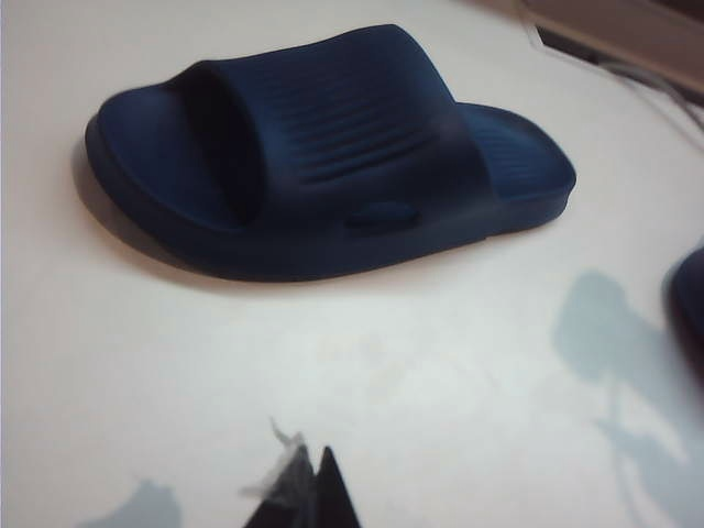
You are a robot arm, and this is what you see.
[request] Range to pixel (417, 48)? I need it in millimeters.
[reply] 226 mm
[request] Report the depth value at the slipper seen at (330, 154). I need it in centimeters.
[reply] 20.2 cm
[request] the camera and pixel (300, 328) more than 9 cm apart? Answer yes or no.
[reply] yes
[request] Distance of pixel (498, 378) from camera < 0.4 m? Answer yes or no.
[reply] yes
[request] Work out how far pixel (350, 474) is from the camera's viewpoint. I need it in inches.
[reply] 7.0 in
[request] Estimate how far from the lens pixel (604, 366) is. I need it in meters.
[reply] 0.258 m
